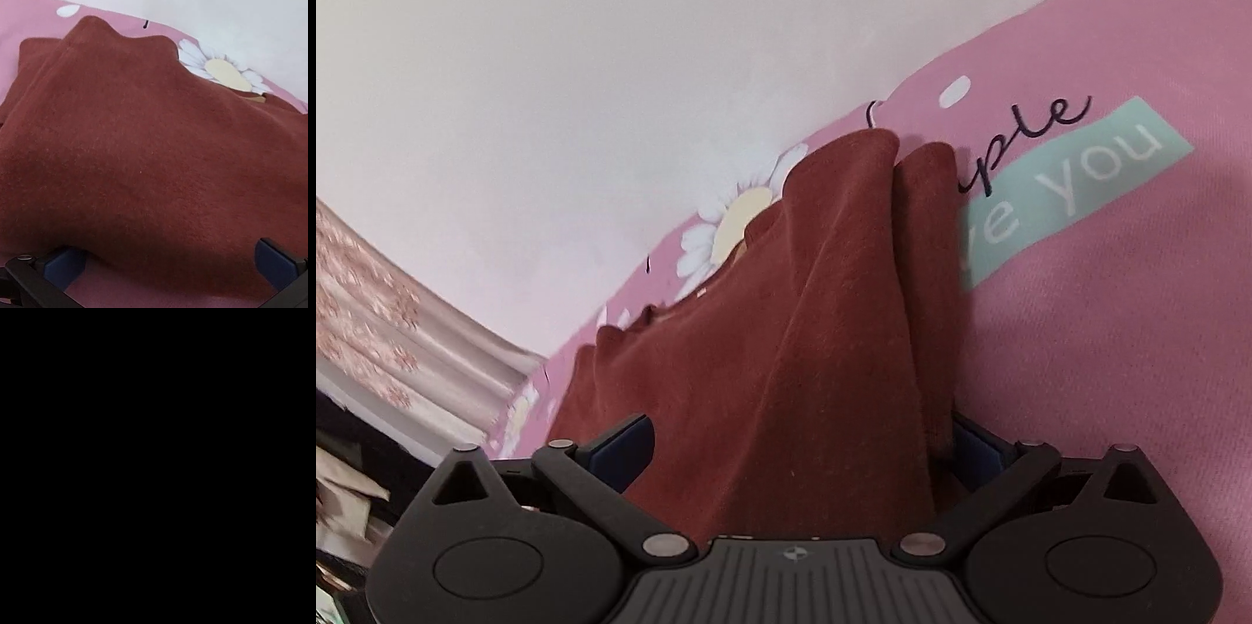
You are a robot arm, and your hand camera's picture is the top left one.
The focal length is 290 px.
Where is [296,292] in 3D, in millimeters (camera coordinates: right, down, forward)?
(42, 41, 69)

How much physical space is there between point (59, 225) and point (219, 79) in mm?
321

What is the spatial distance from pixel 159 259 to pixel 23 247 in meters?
0.070

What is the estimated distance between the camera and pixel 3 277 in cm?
8.4

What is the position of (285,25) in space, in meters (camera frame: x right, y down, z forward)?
(0.216, -0.220, 0.407)

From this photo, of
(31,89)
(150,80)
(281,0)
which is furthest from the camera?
(281,0)

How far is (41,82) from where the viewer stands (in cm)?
17.9

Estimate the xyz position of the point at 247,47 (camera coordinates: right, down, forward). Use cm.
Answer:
(15.4, -18.2, 43.9)

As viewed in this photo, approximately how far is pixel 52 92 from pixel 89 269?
0.370 feet

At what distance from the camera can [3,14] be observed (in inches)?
11.65

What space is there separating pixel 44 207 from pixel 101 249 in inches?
1.40

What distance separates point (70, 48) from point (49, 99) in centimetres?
7.6

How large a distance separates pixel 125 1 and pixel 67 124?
0.983 feet

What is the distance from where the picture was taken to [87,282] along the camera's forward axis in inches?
5.33

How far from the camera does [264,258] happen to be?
0.121 meters

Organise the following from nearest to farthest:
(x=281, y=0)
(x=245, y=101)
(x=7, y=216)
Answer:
(x=7, y=216) → (x=245, y=101) → (x=281, y=0)

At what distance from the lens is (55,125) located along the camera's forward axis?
0.159m

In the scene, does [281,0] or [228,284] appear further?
[281,0]

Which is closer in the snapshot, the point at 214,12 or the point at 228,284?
the point at 228,284

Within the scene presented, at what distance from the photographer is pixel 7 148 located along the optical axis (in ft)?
0.437

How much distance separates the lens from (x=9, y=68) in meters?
0.239

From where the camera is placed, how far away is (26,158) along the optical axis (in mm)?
135
